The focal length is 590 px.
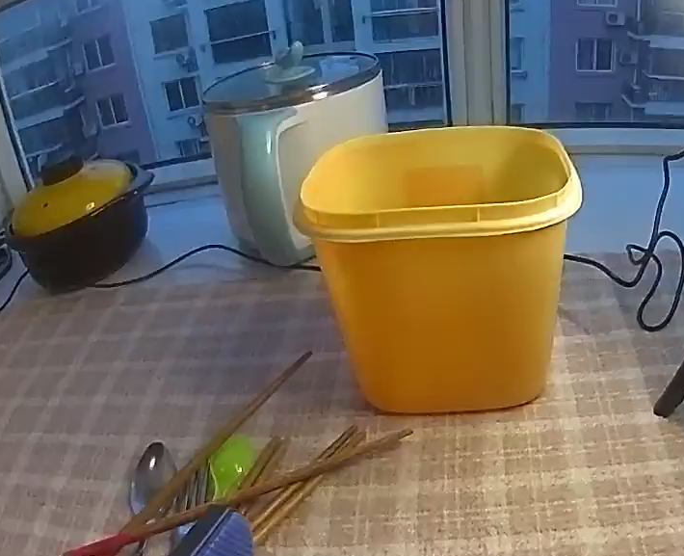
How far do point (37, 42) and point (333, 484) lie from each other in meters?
0.720

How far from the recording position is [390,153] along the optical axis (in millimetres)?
363

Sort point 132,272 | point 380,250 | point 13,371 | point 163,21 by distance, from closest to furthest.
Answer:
point 380,250 → point 13,371 → point 132,272 → point 163,21

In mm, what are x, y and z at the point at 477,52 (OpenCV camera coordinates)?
(134, -245, 596)

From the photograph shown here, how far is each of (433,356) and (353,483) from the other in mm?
85

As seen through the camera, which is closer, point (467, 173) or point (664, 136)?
point (467, 173)

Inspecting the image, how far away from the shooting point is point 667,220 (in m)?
0.503

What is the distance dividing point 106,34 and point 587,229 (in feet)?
2.062

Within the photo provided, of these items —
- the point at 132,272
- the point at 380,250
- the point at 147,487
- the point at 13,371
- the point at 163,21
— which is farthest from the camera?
the point at 163,21

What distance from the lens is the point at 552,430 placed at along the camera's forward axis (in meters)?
0.320

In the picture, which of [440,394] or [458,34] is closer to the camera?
[440,394]

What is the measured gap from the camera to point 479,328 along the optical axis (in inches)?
11.88

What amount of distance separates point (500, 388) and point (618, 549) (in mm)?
116

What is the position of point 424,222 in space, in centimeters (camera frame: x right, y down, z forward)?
(3.7, -2.5, 26.7)

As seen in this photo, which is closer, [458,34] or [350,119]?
[350,119]

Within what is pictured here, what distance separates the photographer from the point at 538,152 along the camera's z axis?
1.088ft

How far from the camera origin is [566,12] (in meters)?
0.588

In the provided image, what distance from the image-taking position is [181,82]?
711 millimetres

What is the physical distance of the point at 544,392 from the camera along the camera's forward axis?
0.346 meters

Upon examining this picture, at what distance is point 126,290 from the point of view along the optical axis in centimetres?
55.5

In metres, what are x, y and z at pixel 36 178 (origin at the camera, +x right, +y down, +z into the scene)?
(-0.477, -0.157, 0.817)

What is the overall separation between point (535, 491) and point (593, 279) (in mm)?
210

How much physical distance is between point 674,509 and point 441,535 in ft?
0.408
